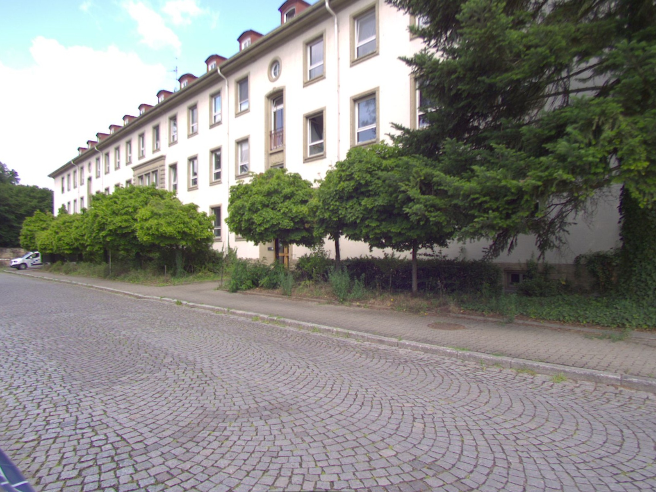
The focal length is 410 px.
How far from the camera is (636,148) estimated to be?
5446mm

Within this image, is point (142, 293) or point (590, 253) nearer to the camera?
point (590, 253)

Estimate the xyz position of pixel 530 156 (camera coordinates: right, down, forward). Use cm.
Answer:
(307, -133, 635)

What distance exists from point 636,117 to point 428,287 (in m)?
8.16

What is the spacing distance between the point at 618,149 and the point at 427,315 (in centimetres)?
480

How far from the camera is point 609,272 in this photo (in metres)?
10.9

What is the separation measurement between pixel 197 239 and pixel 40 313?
382 inches

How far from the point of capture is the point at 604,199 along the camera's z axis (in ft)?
36.1

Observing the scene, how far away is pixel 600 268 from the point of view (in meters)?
11.0

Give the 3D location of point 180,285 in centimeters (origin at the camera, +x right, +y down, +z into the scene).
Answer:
(-675, 178, 1841)

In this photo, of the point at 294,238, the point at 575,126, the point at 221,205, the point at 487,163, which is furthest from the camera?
the point at 221,205

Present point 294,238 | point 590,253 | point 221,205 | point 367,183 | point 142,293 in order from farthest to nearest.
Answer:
point 221,205
point 142,293
point 294,238
point 590,253
point 367,183

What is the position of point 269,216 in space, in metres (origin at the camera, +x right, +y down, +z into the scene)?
(-1.93, -0.94, 13.31)

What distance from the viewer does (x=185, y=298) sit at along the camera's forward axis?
13520 millimetres

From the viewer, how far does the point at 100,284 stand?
20.5 metres

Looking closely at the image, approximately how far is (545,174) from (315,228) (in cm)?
937

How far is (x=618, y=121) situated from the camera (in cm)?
558

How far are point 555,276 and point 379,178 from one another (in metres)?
6.03

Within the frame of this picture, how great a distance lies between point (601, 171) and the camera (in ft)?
19.1

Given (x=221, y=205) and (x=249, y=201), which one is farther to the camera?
(x=221, y=205)

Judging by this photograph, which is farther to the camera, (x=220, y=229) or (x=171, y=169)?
(x=171, y=169)

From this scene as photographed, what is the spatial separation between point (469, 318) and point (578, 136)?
4169 mm

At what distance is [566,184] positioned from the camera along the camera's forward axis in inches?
245
